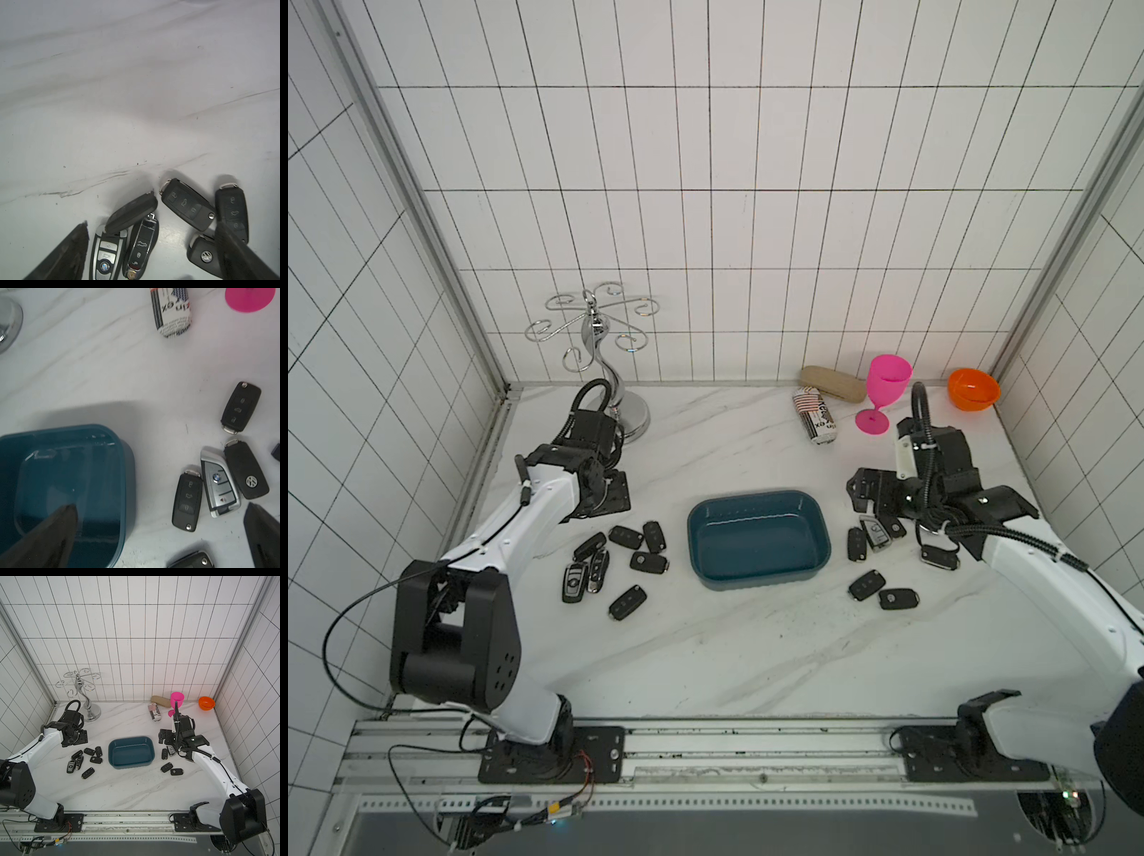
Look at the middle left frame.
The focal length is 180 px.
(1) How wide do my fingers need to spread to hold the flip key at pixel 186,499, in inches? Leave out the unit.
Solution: 1.3
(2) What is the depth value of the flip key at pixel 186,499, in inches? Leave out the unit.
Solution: 9.0
